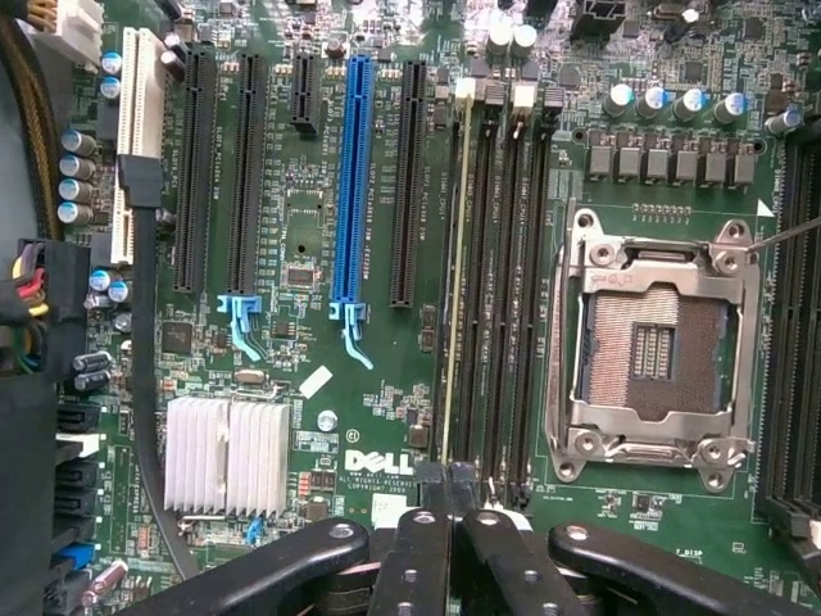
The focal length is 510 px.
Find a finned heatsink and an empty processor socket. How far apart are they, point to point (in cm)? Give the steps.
Finned heatsink: pixel (227, 452), depth ≈ 19.1 cm
Empty processor socket: pixel (654, 340), depth ≈ 18.9 cm
Offset across the image ≈ 16.7 cm
Depth offset = 19.1 − 18.9 = 0.2 cm
Straight-line distance = √(offset across the image² + depth offset²) = √(16.7² + 0.2²) = 16.7 cm
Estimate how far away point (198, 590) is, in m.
0.079
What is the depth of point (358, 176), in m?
0.186
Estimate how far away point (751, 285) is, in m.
0.187
